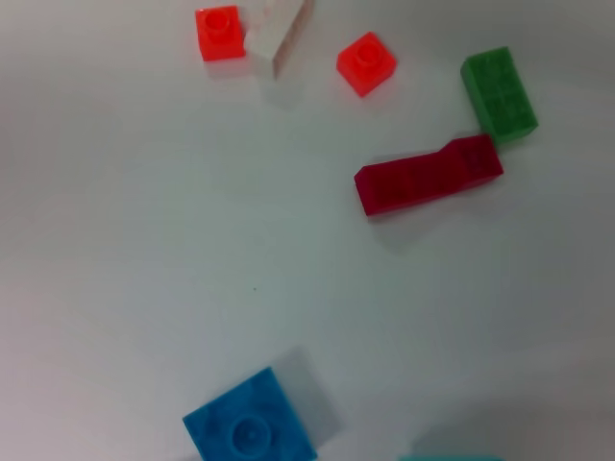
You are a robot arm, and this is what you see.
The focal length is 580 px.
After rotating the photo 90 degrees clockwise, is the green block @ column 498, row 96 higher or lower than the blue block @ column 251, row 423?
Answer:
lower
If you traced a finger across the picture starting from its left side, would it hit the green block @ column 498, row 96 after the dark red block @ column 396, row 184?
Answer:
yes
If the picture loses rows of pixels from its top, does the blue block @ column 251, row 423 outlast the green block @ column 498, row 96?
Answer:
yes
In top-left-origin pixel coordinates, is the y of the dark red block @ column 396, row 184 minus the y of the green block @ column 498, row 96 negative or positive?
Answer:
positive
